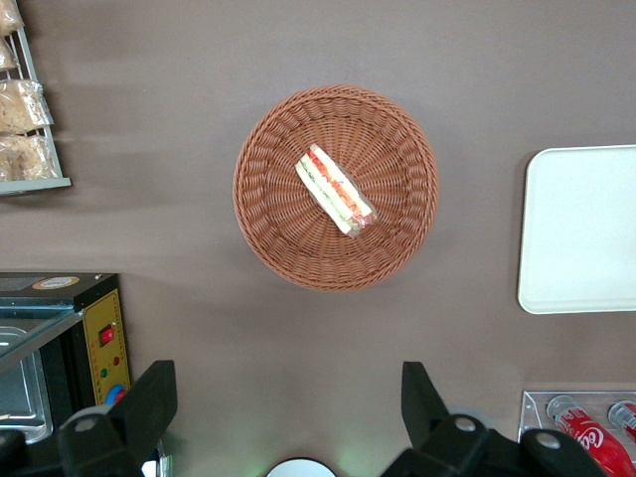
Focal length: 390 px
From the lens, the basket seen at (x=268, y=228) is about 0.600 m away.
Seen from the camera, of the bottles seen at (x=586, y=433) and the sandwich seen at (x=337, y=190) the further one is the bottles.
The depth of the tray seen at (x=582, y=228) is 0.604 m.
